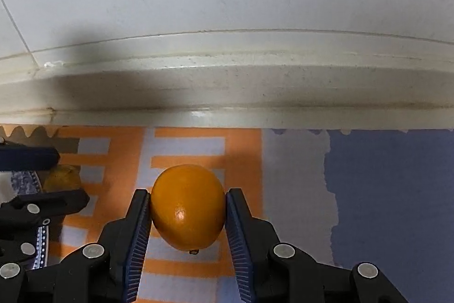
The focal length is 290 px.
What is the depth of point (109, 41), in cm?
20.7
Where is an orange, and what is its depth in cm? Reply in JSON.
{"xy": [187, 197], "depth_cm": 10.7}
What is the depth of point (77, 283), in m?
0.06
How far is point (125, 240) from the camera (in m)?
0.09
